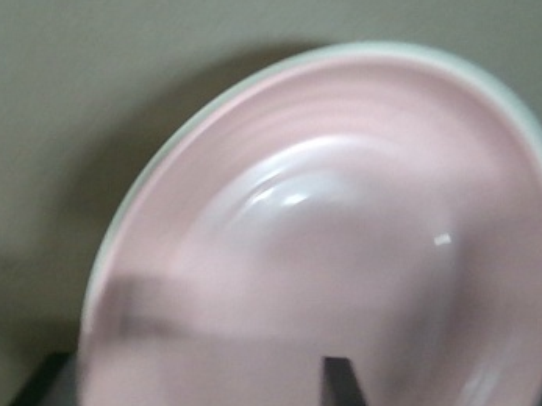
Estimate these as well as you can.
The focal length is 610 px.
Prompt: Report the depth value at the point at (55, 275). In cm, please.
Response: Approximately 19.7 cm.

Prompt: Depth reading at the point at (461, 395)? In cm, please.
Response: Approximately 24.1 cm.

Prompt: How far away does the point at (353, 311) sit from the point where this was shot? In cm, please.
Response: Approximately 22.7 cm.

Prompt: Could you estimate how far the point at (225, 203) is from the camera? In cm, please.
Response: Approximately 19.8 cm.

Prompt: distance camera the point at (163, 35)
In cm, please.
Response: Approximately 19.0 cm.

Prompt: So how far is the point at (461, 395) from the point at (347, 14)? In cm, please.
Response: Approximately 15.1 cm.

Prompt: From the camera, how far is the point at (347, 14)? In cm, please.
Response: Approximately 21.2 cm.

Prompt: What's the distance to the point at (171, 85) from the camera position? In cm, please.
Response: Approximately 19.5 cm.

